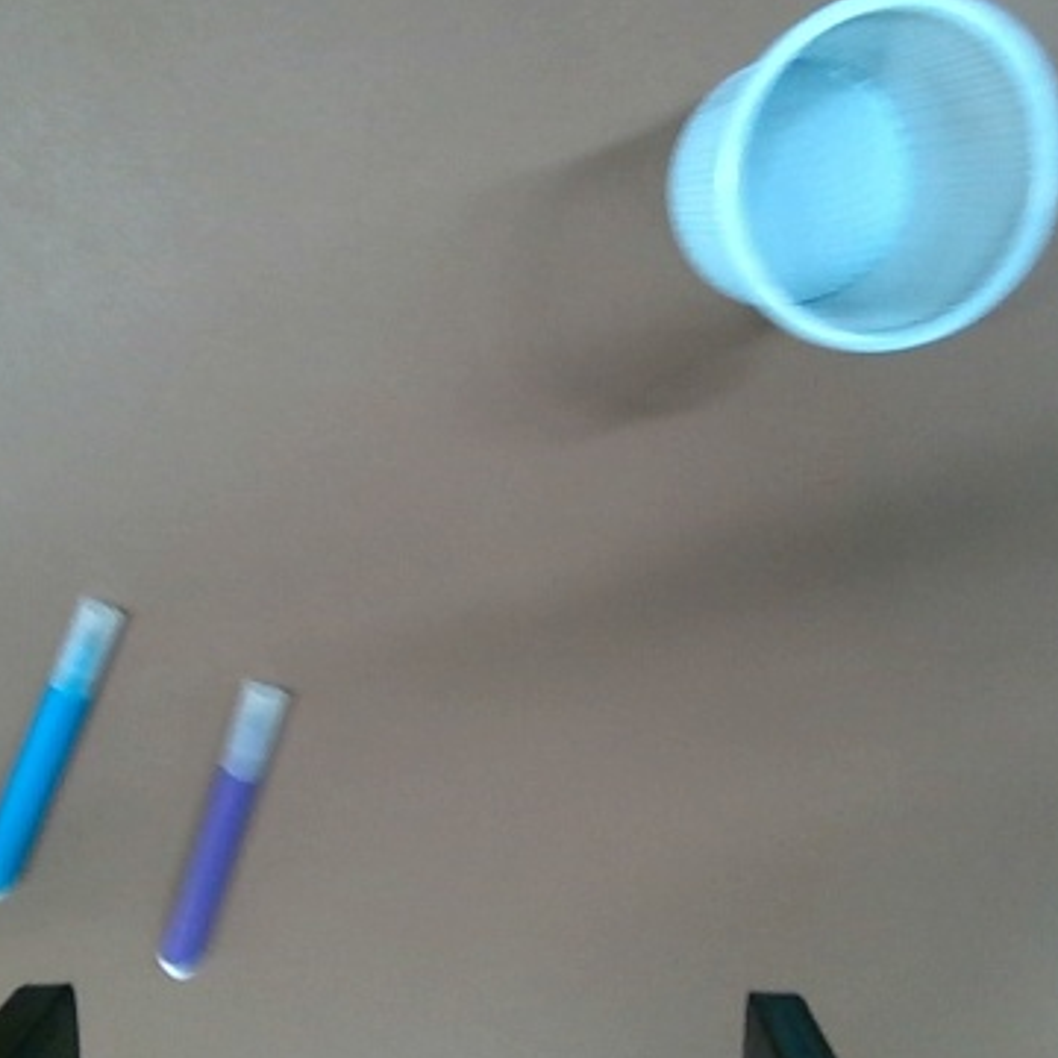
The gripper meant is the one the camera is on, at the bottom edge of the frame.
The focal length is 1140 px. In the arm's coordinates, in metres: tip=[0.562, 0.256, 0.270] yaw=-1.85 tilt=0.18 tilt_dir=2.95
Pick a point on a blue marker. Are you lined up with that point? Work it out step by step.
Blue marker: pixel (95, 627)
Going straight down, the gripper lands at: (448, 555)
Gap right in the image ≈ -0.132 m
Gap up in the image ≈ -0.023 m
Image right, in the arm's axes = (cos(yaw), sin(yaw)) = (cos(-1.85), sin(-1.85)) = (-0.276, -0.961)
Image up, in the arm's axes = (-sin(yaw), cos(yaw)) = (0.961, -0.276)
Move = gap right × image right + gap up × image up = -0.132 × (-0.276, -0.961) + (-0.023) × (0.961, -0.276) = (0.014, 0.133) m
Goal = tip + move = (0.562, 0.256) + (0.014, 0.133) = (0.576, 0.389) m
Length of the move = √(0.014² + 0.133²) = 0.134 m
Lined up (within 0.02 m)? 0.134 ≥ 0.02, so no
